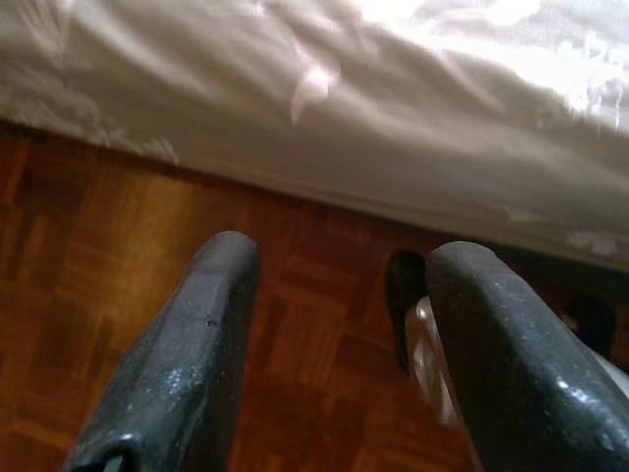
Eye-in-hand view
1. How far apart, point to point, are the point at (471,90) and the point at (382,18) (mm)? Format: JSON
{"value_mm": 71}
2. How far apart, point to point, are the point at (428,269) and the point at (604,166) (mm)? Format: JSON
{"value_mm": 217}
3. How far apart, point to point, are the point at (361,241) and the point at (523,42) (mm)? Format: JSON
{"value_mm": 484}
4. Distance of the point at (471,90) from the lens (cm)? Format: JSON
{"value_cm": 24.2}
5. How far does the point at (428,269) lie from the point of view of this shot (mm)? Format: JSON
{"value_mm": 104}
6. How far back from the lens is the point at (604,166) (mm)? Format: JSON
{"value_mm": 248}
